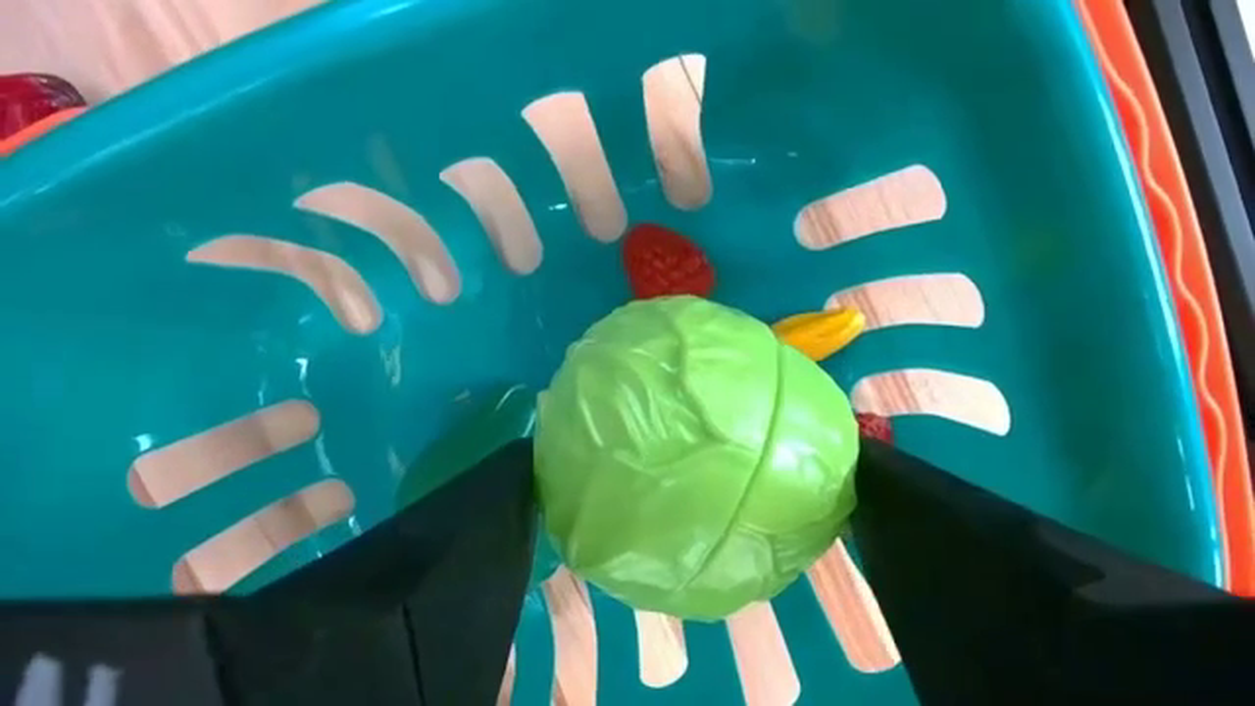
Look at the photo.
Input: Cutting the print down the middle and keeping only the right piece, would you still have most of the teal basket at pixel (163, 342)?
Output: No.
Input: Sorting detections by x descending, would the teal basket at pixel (163, 342) come before or after an object sitting exactly at the image centre?
Output: After.
